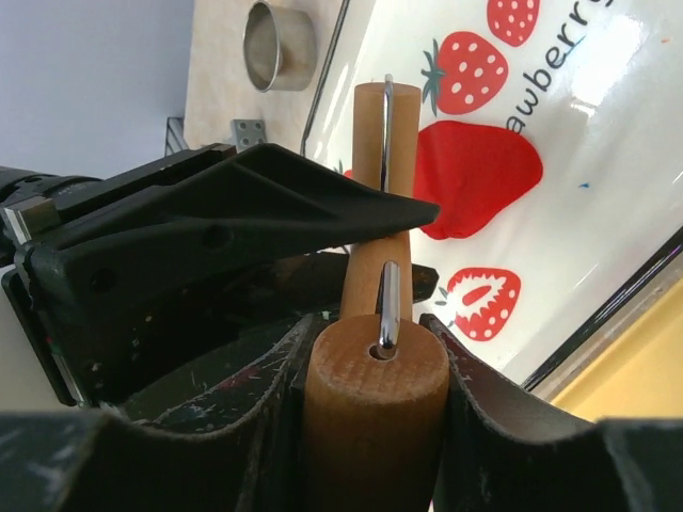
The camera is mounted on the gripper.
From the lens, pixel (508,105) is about 239 millimeters away.
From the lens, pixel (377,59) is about 320 millimeters away.
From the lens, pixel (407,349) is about 96 millimeters away.
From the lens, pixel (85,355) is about 144 millimeters away.
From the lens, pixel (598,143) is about 202 millimeters away.
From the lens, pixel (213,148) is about 191 millimeters away.
